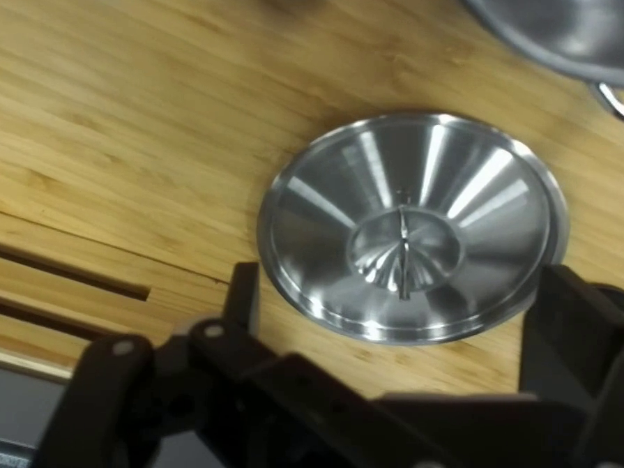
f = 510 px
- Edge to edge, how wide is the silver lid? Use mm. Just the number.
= 122
